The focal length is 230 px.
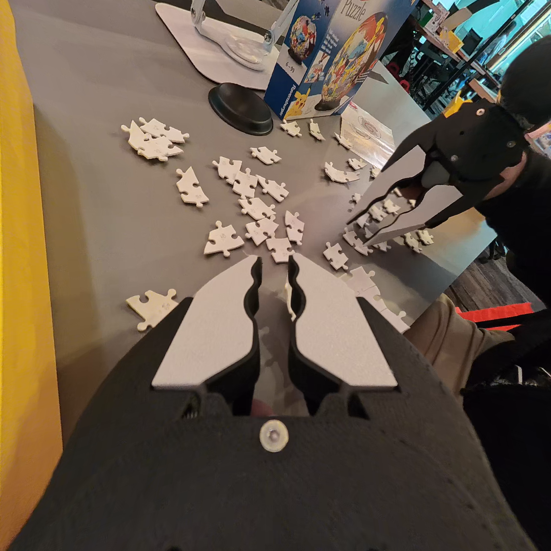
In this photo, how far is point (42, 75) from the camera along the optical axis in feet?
0.672

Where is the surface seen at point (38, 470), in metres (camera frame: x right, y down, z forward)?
(-0.074, 0.061, 0.072)

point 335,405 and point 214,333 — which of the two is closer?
point 335,405

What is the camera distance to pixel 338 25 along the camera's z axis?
0.889 feet

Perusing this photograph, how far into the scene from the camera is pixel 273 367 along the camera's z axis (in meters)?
0.181

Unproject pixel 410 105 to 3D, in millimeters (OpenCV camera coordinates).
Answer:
(438, -554, 752)

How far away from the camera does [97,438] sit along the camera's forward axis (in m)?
0.052

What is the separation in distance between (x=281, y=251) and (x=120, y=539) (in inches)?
8.32

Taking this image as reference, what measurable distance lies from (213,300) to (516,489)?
0.968 feet

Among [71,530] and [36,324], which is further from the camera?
[36,324]

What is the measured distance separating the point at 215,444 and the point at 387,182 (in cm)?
28.0

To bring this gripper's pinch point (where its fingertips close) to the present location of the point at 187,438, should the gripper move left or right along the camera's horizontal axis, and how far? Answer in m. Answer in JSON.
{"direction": "left", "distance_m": 0.019}

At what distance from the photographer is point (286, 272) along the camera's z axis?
228mm

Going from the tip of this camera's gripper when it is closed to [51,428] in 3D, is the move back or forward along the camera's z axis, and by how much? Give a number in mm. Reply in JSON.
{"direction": "back", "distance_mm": 41}

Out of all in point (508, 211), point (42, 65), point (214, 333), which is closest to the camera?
point (214, 333)

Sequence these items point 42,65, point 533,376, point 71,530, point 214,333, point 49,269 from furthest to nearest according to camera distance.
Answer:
point 533,376, point 42,65, point 49,269, point 214,333, point 71,530

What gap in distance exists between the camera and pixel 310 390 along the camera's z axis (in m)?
0.071

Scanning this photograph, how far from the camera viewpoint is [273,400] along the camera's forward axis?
171 mm

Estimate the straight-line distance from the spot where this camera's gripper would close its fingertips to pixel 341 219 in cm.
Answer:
19.9

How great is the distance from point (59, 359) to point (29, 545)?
121 mm

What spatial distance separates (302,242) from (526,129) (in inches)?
8.42

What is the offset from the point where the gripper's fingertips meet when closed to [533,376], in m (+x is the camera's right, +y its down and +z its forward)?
(0.270, 0.116, 0.100)

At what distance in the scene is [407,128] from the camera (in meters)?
0.622

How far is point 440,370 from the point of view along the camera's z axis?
301 millimetres

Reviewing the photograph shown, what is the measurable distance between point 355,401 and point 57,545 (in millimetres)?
61

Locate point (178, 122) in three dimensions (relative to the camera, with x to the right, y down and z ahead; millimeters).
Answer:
(-106, -169, 254)

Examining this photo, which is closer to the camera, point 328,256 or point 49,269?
point 49,269
